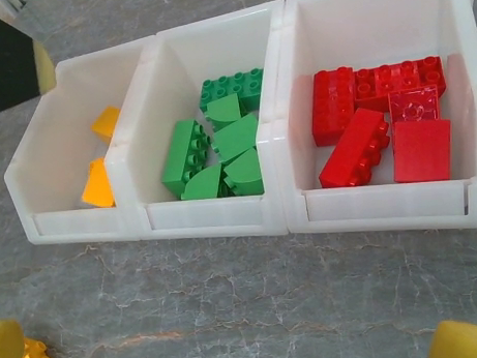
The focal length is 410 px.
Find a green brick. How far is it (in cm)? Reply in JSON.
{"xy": [188, 147], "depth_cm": 33.7}
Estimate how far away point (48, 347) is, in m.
0.335
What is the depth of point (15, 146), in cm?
51.6
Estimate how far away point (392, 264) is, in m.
0.260
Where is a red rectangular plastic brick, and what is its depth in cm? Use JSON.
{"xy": [363, 140], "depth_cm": 27.4}
